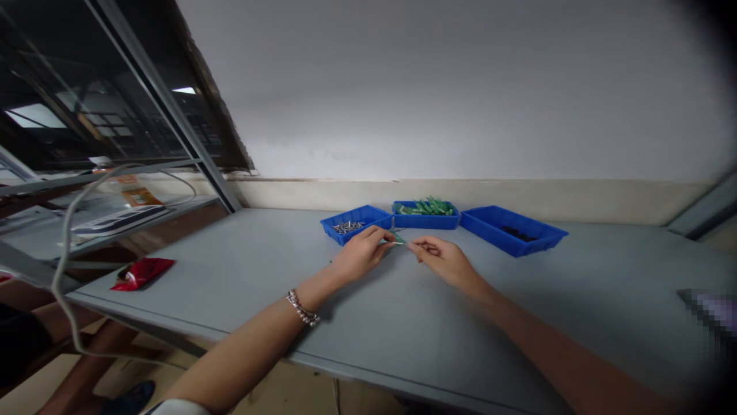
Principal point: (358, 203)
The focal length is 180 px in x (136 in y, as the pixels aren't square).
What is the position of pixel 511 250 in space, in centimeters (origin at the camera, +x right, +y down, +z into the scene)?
(27.6, 11.3, 32.0)

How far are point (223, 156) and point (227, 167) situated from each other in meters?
0.044

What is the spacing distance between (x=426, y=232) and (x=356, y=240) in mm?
231

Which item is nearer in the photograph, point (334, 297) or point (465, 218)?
point (334, 297)

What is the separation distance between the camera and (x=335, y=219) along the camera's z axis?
0.427 meters

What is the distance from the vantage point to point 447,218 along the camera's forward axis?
1.308 feet

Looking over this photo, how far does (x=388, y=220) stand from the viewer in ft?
1.348

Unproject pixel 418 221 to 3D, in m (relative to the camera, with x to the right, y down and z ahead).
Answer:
(0.138, 0.054, 0.410)

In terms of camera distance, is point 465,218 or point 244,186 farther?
point 244,186

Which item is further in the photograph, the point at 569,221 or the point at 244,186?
the point at 244,186

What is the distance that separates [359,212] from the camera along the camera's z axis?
0.466 m

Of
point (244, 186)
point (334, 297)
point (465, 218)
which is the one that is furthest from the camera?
point (244, 186)

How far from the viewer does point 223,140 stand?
1.764 ft

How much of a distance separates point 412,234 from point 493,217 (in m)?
0.195

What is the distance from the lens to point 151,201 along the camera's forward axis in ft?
1.817

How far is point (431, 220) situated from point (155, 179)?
1.104m

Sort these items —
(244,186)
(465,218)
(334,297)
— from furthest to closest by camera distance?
(244,186) > (465,218) > (334,297)

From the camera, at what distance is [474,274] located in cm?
21.9

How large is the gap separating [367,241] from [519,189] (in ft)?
1.317

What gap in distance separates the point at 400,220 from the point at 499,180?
0.257 meters

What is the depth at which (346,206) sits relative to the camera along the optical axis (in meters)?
0.554

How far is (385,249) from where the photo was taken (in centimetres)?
27.3

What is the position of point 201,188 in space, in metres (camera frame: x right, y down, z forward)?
(-0.613, -0.078, 0.691)
